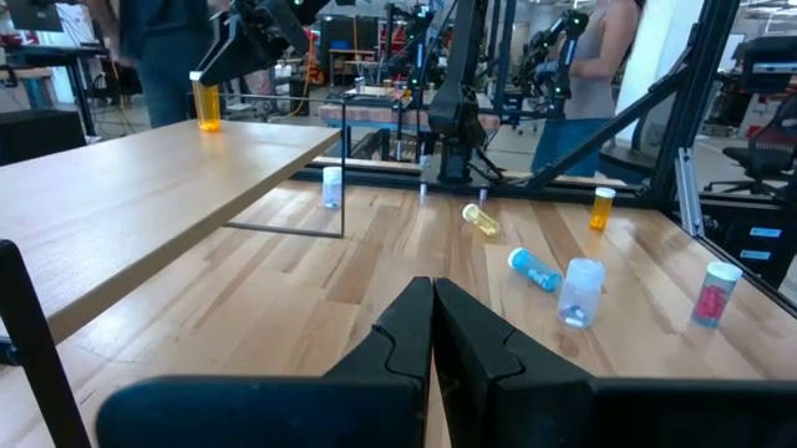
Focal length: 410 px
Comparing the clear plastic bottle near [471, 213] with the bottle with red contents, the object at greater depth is the clear plastic bottle.
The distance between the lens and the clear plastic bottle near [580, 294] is 377 millimeters.
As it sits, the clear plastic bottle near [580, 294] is 64 millimeters tall.
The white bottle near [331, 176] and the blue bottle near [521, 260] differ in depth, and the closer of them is the blue bottle.
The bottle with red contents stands 63 millimeters high.
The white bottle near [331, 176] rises 50 millimeters from the table.
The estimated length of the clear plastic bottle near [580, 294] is 68 millimeters.
